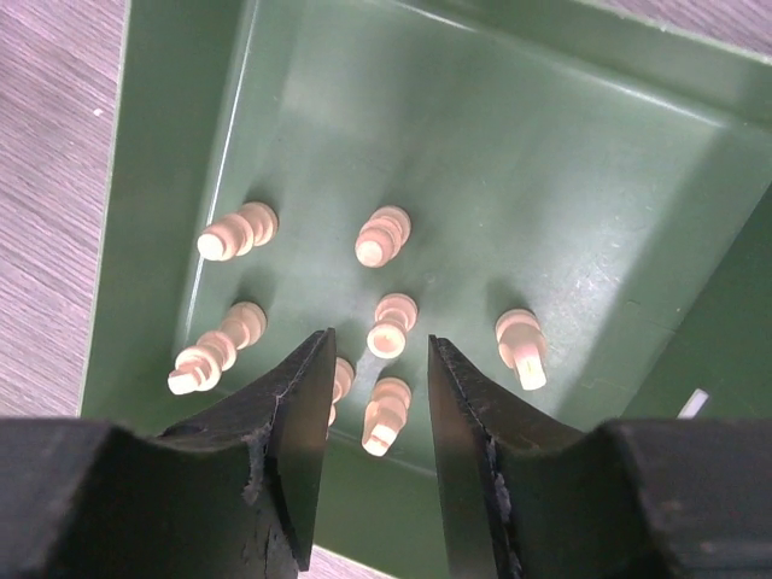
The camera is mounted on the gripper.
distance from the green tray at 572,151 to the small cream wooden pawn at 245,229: 5 inches
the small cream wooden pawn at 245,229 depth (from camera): 6 inches
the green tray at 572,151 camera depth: 6 inches
